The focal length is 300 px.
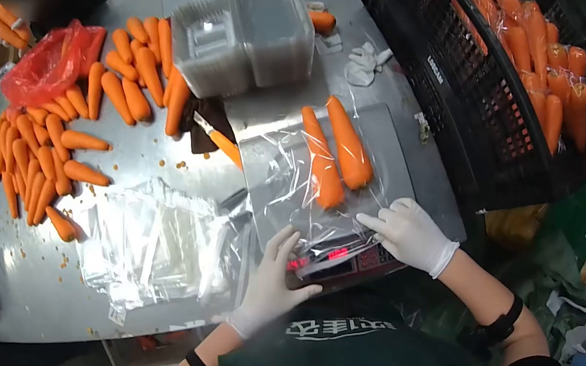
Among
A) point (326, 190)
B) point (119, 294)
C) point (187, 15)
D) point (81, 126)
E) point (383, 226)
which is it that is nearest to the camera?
point (383, 226)

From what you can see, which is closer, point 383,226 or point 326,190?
point 383,226

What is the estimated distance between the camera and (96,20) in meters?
0.820

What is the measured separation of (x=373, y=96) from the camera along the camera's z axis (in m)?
0.662

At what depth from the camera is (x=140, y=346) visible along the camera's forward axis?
1.333 metres

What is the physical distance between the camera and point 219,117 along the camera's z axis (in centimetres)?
68.0

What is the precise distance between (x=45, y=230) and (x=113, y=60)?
1.850 ft

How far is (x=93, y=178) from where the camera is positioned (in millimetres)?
684

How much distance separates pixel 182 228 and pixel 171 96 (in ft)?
1.043

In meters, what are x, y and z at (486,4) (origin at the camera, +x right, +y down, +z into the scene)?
(0.457, -0.409, 0.506)

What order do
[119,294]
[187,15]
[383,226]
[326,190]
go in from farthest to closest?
[119,294] → [187,15] → [326,190] → [383,226]

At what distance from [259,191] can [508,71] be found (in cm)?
47.0

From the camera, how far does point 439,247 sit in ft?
1.362

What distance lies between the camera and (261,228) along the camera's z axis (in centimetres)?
54.4

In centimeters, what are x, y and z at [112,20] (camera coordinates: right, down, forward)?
(-59.0, -55.7, 77.7)

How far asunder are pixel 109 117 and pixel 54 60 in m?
0.448

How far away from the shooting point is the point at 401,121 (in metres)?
0.653

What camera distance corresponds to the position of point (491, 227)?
135.8cm

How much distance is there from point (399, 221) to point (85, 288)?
0.813 meters

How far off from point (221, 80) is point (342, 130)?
277 millimetres

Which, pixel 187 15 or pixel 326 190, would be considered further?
pixel 187 15

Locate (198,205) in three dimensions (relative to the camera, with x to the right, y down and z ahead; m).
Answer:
(-0.212, 0.051, 0.657)

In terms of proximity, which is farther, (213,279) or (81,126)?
(81,126)
